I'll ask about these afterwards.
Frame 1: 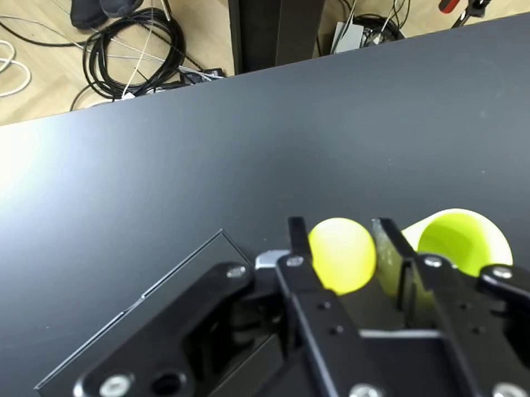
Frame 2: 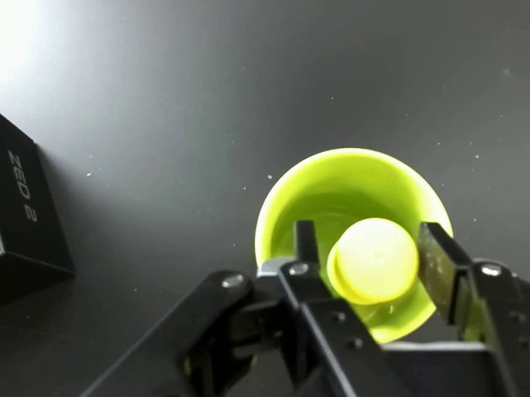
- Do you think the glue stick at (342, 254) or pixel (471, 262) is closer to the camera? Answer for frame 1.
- the glue stick at (342, 254)
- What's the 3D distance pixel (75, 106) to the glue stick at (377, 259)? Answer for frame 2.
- 9.8 in
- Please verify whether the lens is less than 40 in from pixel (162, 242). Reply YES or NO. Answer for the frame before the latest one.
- YES
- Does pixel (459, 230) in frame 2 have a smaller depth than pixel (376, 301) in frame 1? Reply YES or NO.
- YES
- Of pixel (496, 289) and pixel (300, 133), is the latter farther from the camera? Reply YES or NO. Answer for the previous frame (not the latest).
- YES
